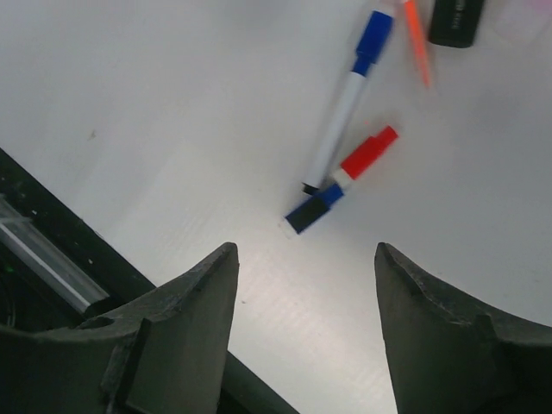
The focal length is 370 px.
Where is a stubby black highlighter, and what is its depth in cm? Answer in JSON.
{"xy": [456, 19], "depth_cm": 19.0}
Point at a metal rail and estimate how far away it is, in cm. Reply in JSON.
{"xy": [21, 234], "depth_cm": 24.6}
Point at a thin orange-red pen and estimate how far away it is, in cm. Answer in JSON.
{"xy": [416, 44], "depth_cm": 20.2}
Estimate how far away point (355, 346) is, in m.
0.220
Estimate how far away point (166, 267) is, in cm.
23.7
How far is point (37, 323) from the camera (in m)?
0.246
